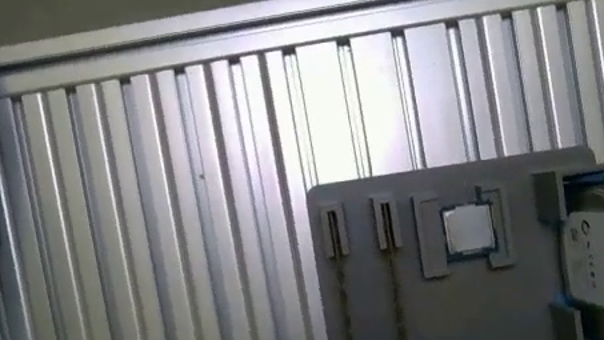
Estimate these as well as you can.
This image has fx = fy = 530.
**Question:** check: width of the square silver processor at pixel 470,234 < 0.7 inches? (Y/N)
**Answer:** N

